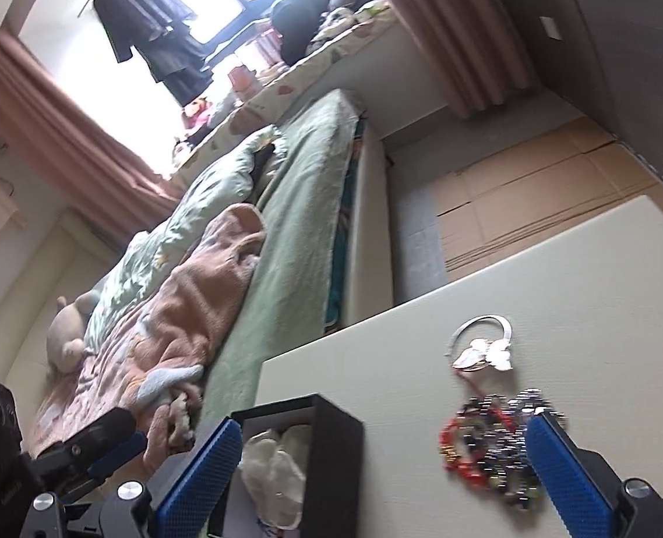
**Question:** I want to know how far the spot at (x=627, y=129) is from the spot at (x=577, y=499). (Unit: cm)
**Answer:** Approximately 113.5 centimetres.

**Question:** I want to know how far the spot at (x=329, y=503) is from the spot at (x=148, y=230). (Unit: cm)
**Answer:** Approximately 224.9 centimetres.

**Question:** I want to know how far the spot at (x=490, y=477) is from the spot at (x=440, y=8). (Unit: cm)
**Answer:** Approximately 153.6 centimetres.

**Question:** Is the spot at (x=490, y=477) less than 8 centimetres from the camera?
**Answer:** No.

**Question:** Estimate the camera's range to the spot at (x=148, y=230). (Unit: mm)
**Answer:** Approximately 2074 millimetres.

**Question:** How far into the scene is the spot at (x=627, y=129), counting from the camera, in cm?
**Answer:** Approximately 72.1 centimetres.

